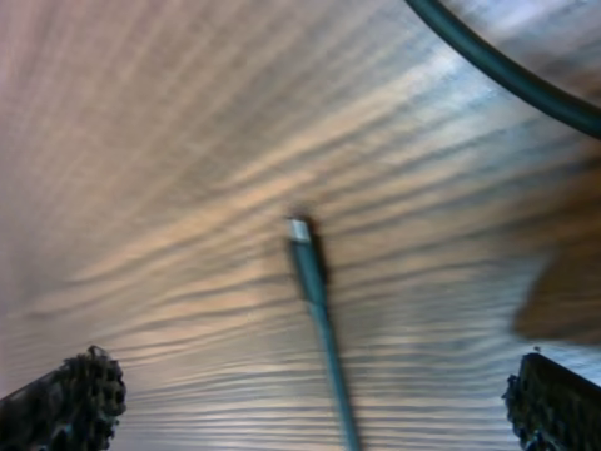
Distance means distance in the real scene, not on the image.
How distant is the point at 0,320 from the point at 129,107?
230 mm

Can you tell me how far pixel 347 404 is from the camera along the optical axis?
143 mm

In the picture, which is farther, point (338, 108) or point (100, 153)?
point (100, 153)

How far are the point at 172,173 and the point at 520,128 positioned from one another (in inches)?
4.58

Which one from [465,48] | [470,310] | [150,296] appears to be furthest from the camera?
[150,296]

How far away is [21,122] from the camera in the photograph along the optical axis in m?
0.195

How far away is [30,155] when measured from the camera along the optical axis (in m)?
0.201

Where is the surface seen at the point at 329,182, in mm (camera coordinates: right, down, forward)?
(9, -13, 119)

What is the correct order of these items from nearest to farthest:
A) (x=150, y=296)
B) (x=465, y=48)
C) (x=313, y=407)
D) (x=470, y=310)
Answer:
(x=465, y=48), (x=470, y=310), (x=313, y=407), (x=150, y=296)

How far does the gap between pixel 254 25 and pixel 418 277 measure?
8.5 cm

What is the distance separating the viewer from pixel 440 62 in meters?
0.093

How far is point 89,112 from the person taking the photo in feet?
0.546

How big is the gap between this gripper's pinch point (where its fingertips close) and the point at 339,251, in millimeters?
41

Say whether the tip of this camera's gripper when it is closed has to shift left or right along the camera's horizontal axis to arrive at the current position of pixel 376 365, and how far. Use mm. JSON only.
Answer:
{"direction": "right", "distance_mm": 20}

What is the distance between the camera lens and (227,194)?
14.2cm

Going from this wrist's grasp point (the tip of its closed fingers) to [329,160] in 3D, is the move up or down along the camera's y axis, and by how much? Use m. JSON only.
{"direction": "up", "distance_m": 0.053}

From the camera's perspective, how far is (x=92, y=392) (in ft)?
0.280

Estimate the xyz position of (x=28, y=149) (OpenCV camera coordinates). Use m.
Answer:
(-0.130, -0.036, 0.201)

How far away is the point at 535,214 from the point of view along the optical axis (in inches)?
3.63

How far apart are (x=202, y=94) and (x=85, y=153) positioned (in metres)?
0.075

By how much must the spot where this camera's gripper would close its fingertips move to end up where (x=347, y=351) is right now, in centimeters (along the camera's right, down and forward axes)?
(1.1, 0.8, 4.2)

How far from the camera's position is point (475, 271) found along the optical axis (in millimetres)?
104

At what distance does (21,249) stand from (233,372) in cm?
15.5

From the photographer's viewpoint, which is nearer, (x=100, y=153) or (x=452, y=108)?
(x=452, y=108)

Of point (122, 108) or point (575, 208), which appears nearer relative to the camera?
point (575, 208)

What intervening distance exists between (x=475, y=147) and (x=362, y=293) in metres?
0.055

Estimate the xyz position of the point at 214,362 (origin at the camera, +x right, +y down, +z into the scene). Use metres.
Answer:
(-0.037, 0.059, 0.177)
